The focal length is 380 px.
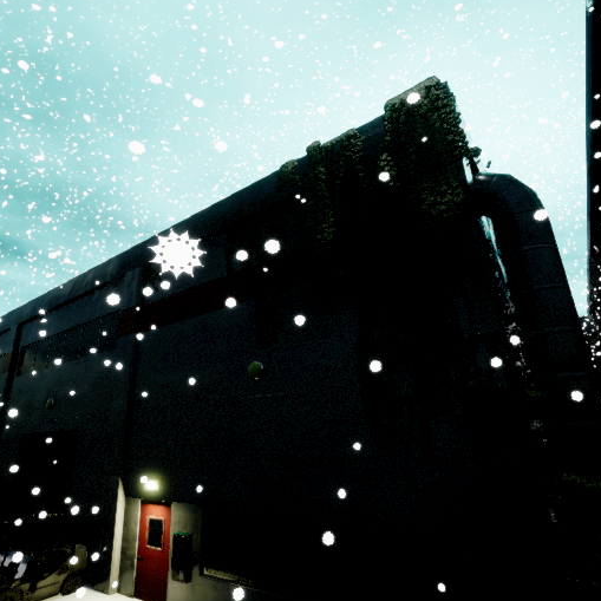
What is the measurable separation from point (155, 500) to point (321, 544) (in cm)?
547

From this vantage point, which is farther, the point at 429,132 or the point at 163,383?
the point at 163,383

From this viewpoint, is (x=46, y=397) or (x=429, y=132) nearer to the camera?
(x=429, y=132)

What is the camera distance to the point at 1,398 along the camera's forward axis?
735 inches

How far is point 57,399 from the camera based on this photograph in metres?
15.6

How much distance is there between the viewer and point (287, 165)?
10218mm

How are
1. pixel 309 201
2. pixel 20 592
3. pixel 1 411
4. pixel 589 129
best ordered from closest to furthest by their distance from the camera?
pixel 309 201 < pixel 20 592 < pixel 589 129 < pixel 1 411

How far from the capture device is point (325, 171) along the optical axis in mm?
9235

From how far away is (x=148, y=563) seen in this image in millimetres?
10346

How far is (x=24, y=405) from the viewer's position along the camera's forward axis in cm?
1741

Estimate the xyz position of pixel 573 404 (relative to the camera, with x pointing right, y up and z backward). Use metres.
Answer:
(4.69, -1.77, -6.49)

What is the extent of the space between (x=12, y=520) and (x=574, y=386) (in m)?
20.6

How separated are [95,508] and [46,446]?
8.45m

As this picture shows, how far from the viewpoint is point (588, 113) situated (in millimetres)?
14895

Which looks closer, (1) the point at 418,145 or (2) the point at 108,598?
(1) the point at 418,145

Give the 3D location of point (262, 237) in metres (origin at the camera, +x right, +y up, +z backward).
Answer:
(-1.03, 1.74, -10.30)

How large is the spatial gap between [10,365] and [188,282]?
534 inches

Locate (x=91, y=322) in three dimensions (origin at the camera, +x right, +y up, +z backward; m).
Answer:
(-8.57, -0.88, -15.56)

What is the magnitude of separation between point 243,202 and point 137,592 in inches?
437

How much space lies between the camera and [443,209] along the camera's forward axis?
7.06 meters

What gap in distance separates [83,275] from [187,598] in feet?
41.9

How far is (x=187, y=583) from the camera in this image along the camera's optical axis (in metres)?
9.32

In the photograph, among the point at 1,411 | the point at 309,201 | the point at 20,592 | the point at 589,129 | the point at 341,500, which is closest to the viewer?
the point at 341,500
